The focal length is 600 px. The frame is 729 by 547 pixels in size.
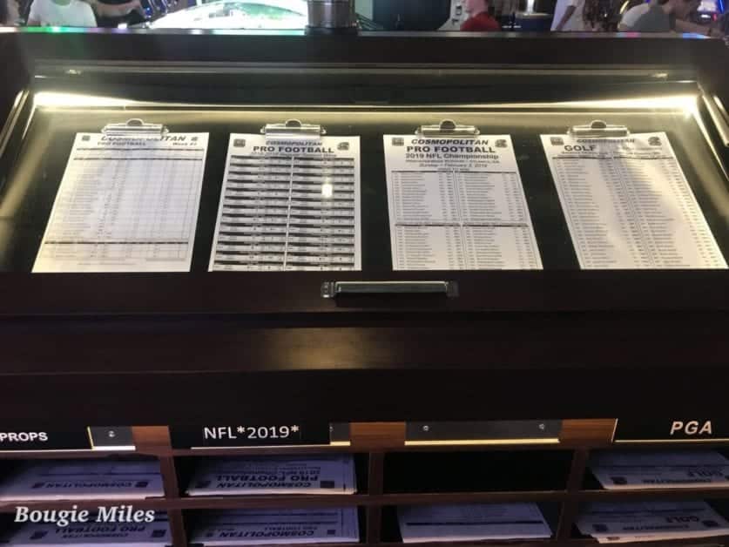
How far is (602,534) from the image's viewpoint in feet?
3.45

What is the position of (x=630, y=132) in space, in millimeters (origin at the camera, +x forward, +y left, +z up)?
(1208, -536, 284)

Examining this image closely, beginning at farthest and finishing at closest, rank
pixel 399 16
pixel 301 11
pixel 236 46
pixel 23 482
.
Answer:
pixel 301 11, pixel 399 16, pixel 236 46, pixel 23 482

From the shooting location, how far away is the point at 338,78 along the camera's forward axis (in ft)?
3.86

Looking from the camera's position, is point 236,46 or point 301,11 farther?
point 301,11

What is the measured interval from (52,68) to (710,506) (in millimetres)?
1507

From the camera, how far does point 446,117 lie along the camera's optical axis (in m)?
1.22

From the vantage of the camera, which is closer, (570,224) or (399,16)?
(570,224)

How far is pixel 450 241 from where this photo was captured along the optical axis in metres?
1.04

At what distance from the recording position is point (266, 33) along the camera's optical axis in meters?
1.24

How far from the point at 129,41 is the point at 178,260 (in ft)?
1.63

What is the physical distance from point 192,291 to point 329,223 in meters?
0.29

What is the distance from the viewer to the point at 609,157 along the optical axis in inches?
46.3

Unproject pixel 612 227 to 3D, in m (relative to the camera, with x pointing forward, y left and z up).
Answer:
(1.07, -0.44, 0.08)

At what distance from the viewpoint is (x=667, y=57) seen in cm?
120

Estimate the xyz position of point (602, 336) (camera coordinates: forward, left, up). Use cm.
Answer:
(86, -34, -9)

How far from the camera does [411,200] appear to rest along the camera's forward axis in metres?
1.09

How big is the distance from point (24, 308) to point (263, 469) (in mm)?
457

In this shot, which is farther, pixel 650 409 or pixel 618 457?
pixel 618 457

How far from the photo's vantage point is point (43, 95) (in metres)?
1.16

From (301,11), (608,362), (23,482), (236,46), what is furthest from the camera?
(301,11)

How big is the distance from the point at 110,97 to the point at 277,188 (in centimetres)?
39

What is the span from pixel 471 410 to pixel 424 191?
435 millimetres
